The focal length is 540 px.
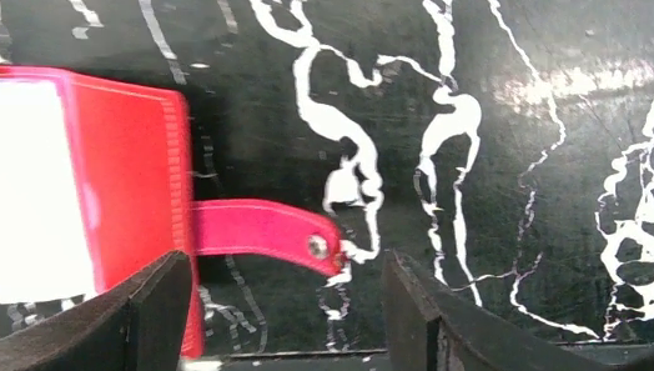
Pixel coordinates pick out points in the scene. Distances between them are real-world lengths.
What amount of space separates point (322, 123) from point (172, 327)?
0.345ft

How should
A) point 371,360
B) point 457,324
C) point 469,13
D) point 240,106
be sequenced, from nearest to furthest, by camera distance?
point 457,324 < point 469,13 < point 240,106 < point 371,360

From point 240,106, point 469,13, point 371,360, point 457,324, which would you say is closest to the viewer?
point 457,324

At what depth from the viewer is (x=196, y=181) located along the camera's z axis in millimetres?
225

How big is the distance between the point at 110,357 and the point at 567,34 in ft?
0.553

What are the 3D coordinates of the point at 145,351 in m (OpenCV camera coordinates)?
(-0.035, 0.032, 0.103)

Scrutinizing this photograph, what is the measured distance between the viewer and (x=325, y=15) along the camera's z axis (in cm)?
19.3

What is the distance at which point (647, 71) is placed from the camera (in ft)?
0.596

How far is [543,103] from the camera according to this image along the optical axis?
191 millimetres

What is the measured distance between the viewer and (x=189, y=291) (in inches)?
5.60

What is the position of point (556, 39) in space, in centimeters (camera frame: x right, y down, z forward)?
(7.6, -4.9, 18.3)

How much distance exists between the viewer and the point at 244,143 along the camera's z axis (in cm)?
21.5

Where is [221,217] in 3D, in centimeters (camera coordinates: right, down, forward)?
(-3.8, 1.2, 19.6)

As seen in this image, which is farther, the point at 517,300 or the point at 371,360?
the point at 371,360

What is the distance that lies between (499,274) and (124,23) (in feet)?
0.579

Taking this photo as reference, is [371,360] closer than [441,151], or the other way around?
[441,151]

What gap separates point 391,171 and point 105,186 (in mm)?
112

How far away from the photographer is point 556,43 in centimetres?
18.3

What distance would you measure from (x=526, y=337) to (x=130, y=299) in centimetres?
7.1

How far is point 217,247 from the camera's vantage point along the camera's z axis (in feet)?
0.653

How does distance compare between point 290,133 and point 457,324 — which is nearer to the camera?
point 457,324

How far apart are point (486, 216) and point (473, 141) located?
3.0cm

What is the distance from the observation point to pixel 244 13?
0.197m
